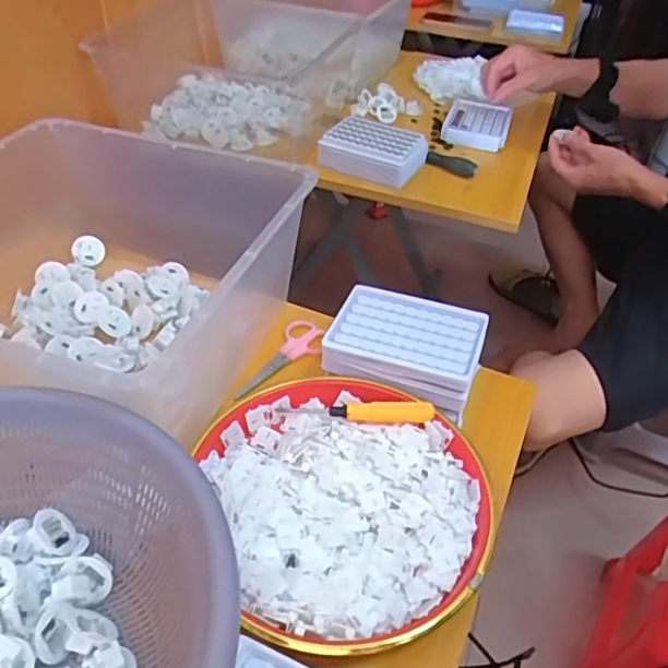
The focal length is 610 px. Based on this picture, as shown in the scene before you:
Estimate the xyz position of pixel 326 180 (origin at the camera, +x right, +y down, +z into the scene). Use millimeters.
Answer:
(-10, -208, 829)

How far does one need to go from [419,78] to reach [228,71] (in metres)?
0.323

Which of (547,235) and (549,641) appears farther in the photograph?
(547,235)

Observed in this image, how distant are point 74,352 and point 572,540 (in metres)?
0.849

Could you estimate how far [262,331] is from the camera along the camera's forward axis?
61.6cm

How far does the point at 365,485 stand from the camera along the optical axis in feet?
1.458

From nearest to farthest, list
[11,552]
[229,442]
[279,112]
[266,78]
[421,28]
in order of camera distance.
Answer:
1. [11,552]
2. [229,442]
3. [279,112]
4. [266,78]
5. [421,28]

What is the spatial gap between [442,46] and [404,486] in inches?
43.95

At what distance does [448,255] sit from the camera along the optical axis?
142.0 centimetres

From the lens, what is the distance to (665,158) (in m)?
1.881

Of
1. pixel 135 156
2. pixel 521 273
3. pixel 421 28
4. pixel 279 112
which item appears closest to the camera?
pixel 135 156

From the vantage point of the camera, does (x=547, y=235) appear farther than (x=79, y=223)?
Yes

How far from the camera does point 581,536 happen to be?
39.84 inches

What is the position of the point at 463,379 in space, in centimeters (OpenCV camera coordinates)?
(10.6, 3.7, 50.1)

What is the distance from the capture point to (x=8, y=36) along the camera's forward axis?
0.686 metres

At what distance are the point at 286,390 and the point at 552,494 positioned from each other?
69.8 centimetres

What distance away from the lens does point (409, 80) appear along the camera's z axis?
3.446 ft

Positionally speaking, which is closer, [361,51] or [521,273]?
[361,51]

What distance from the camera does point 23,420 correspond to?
0.378m

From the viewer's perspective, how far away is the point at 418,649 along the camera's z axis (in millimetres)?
378

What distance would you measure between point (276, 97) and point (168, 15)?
194 mm

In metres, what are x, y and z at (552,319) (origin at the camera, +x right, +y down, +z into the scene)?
(0.483, -0.033, 1.349)

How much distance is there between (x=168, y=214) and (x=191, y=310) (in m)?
0.119
